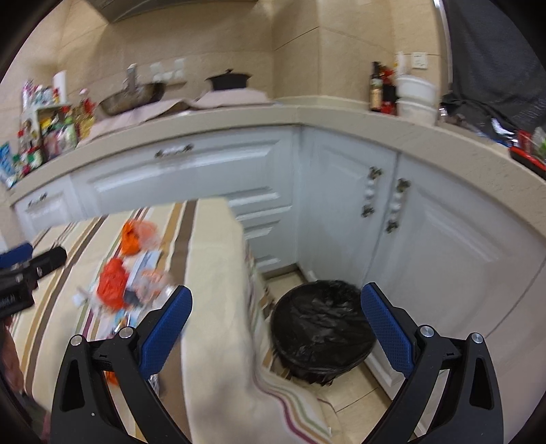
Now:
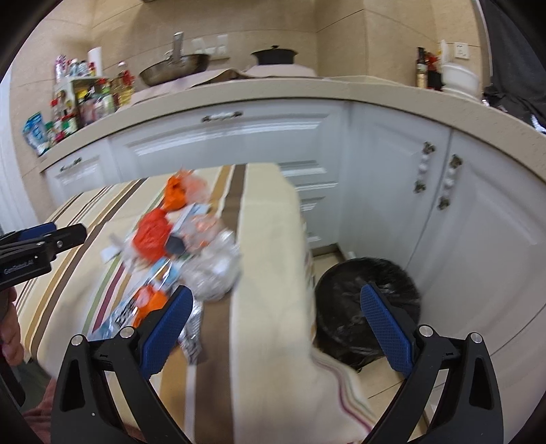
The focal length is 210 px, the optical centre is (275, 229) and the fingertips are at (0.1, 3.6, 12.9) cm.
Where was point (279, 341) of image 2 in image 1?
[221, 378]
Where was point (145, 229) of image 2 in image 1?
[105, 281]
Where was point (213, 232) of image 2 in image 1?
[162, 281]
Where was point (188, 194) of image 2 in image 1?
[141, 241]
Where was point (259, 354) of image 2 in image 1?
[206, 389]
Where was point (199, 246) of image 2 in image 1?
[151, 297]
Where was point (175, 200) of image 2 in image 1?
[130, 247]
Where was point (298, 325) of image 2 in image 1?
[236, 365]
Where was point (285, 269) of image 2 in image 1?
[225, 314]
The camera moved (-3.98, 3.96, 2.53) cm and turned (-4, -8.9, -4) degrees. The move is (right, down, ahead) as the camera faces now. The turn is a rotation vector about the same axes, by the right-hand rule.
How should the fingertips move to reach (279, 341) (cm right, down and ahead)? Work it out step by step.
In image 1: (221, 378)
Lens distortion: too large to triangulate
Depth by eye ≈ 15.7 cm
Right of the camera ≈ 0.3 cm
Down from the camera ≈ 9.2 cm
Offset = (right, down, depth) − fingertips = (0.3, 9.2, 15.7) − (0.1, 3.6, 12.9) = (0.2, 5.6, 2.8) cm
Would closing now pinch that exact spot? no
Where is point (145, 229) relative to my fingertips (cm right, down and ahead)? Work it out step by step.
In image 1: (105, 281)
Lens distortion: too large to triangulate
Depth by eye ≈ 21.9 cm
Right of the camera ≈ -15.7 cm
Down from the camera ≈ 0.0 cm
Offset = (right, down, depth) − fingertips = (-15.7, 0.0, 21.9) − (0.1, 3.6, 12.9) = (-15.8, -3.6, 9.0) cm
Would closing now pinch that exact spot? no
